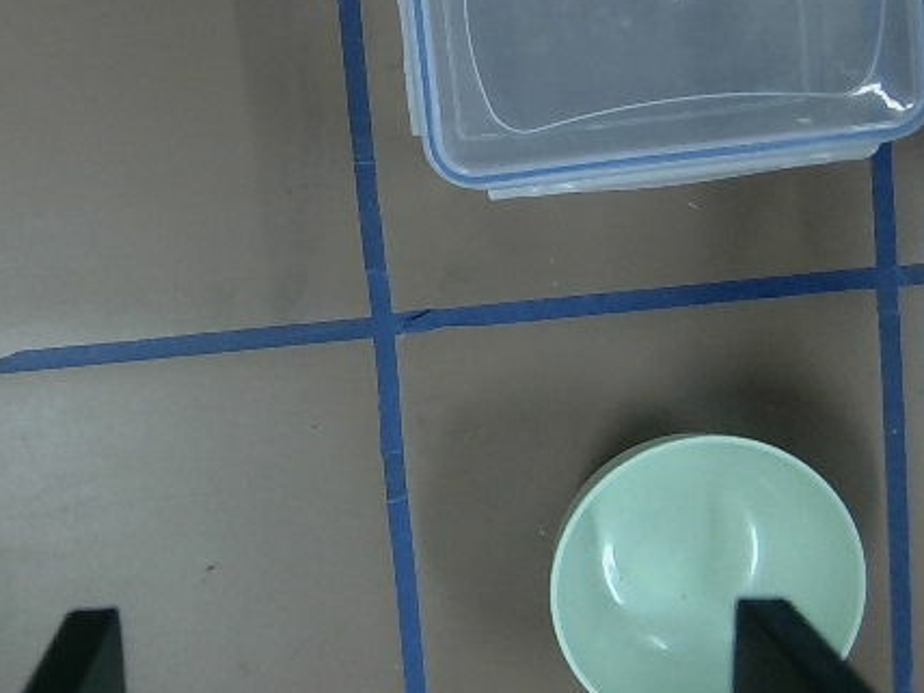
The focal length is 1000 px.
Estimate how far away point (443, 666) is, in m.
0.490
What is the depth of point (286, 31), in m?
0.463
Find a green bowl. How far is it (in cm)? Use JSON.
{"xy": [691, 523], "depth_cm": 47.6}
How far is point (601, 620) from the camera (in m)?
0.466
